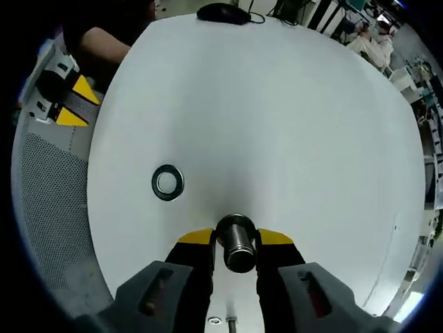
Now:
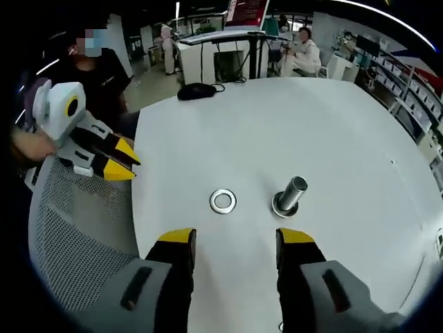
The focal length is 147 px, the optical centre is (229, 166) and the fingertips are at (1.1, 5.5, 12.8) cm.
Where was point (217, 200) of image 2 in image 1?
[161, 179]
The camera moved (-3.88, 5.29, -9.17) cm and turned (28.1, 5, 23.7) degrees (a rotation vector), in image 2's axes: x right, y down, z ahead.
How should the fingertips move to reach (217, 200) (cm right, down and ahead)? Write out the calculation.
In image 1: (161, 179)
Lens distortion: small
Corrected for the turn = (161, 179) rotated by (-28.1, -5, -23.7) degrees = (157, 304)
Shift in y = 304 - 200 = 104 px
Pixels from centre = 304 - 166 = 138 px
Depth = (focal length * move down - pixels from centre * move ahead) / shift = (147 * 5.29 - 138 * (-9.17)) / 104 = (777.63 - (-1265.46)) / 104 = 2043.09 / 104 = 19.6 cm
Right of the camera = (x - centre x) * depth / focal length = (217 - 229) * 19.6 / 147 = -1.6 cm
Down from the camera = (y - centre y) * depth / focal length = (200 - 166) * 19.6 / 147 = 4.5 cm
Offset = (right, down, depth) - fingertips = (-1.6, 4.5, 19.6) - (1.1, 5.5, 12.8) = (-2.7, -1.0, 6.8) cm
Between the fingers? no
